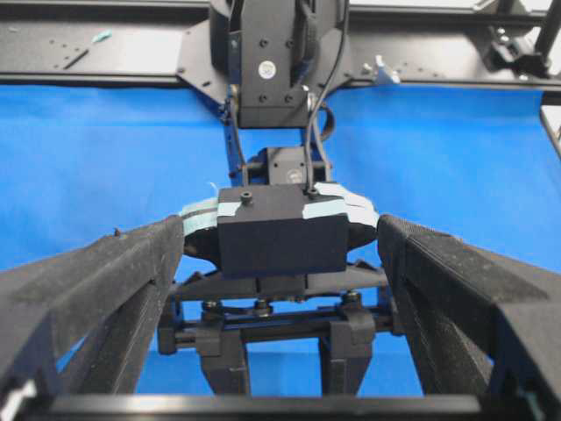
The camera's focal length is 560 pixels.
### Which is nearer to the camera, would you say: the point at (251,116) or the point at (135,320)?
The point at (135,320).

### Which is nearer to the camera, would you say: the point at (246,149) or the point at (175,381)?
The point at (175,381).

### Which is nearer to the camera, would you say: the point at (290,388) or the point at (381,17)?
The point at (290,388).

